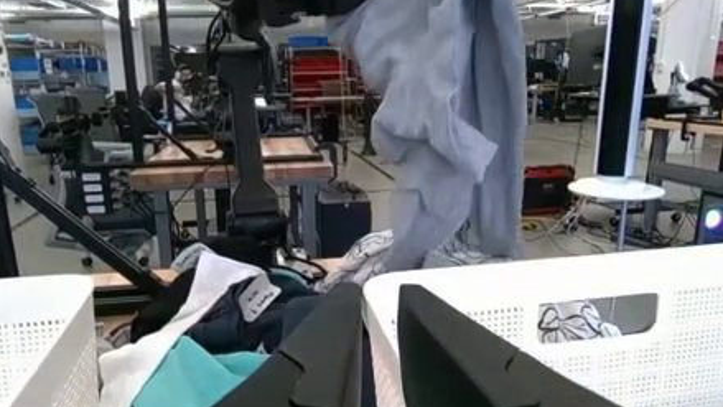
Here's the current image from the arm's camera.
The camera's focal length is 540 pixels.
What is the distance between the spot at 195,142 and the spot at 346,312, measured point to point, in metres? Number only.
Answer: 2.73
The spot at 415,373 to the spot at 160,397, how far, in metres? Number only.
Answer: 0.41
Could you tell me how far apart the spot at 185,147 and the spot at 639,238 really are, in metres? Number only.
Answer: 2.94
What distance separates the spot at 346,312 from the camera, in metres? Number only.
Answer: 0.09
